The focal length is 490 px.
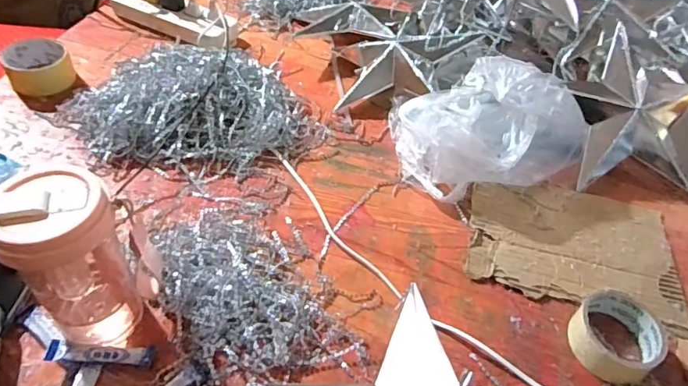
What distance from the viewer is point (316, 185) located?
0.647m

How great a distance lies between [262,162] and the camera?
0.664 metres

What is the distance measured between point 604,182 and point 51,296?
0.688 metres

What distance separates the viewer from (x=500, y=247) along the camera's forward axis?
1.918ft

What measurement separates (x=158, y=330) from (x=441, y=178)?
0.360 meters

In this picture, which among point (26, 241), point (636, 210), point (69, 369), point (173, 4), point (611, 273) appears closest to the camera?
point (26, 241)

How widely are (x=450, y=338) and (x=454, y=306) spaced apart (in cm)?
4.0

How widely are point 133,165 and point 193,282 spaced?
219mm

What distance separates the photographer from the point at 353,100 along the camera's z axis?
0.752 m

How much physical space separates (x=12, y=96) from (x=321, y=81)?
0.448 meters

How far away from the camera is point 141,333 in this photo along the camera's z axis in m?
0.508

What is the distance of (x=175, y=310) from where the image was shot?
50.9 centimetres

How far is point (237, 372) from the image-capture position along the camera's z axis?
0.476 metres

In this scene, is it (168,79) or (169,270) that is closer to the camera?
(169,270)

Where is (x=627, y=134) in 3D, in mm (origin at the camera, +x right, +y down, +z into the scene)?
(396, -82, 645)

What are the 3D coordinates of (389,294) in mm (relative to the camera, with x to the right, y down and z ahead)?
(52, 111, 545)

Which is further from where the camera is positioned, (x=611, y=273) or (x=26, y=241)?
(x=611, y=273)

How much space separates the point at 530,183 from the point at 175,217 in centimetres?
46.3

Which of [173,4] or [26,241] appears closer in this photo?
[26,241]

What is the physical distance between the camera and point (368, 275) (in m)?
0.561

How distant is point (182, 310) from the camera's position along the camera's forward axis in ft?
1.660

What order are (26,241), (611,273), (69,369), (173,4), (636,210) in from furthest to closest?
(173,4) > (636,210) > (611,273) > (69,369) > (26,241)

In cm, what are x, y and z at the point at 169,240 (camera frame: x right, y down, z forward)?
(-18.9, 5.0, 55.7)
